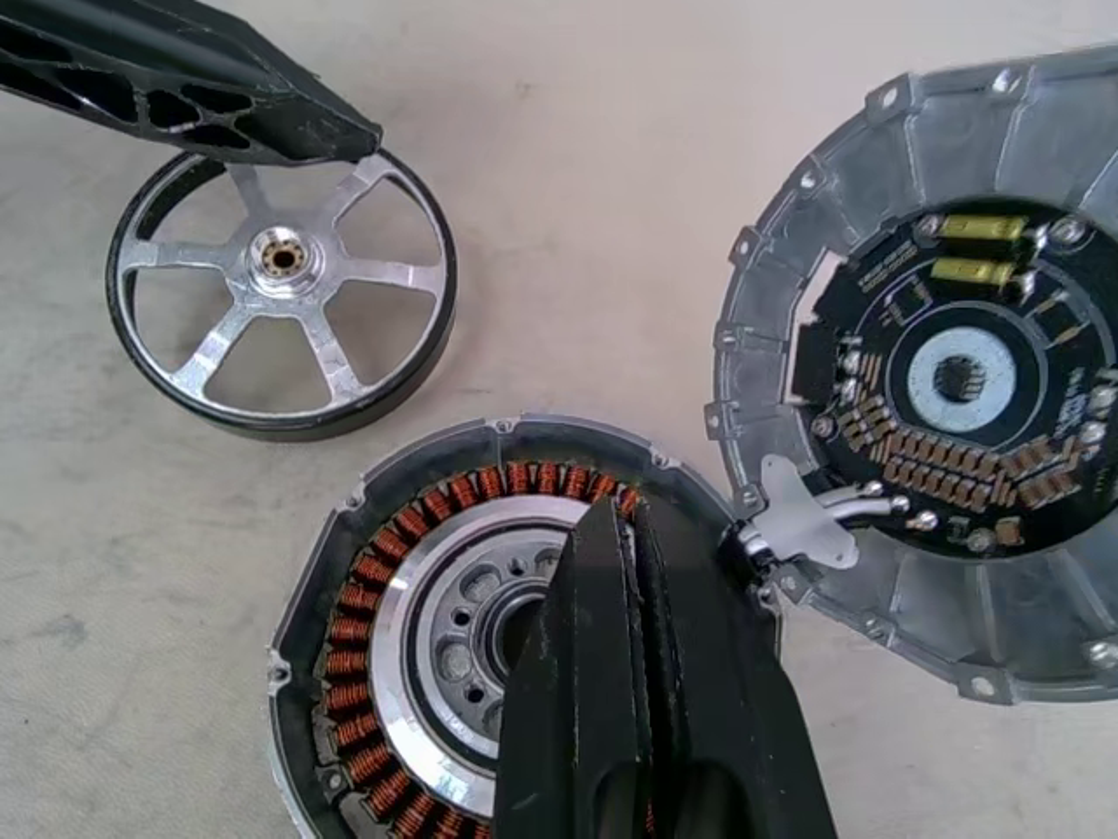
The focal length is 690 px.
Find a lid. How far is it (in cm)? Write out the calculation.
Pixel: (917, 327)
Edges: (911, 76), (911, 661)
Size in the image = 661 - 76 = 585 px
True size ≈ 9.0 cm
Distance = focal length × true size / size in the image = 690 × 9.0 / 585 = 10.6 cm
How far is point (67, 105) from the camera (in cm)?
11.9
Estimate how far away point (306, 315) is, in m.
0.17
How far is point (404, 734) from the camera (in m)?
0.12
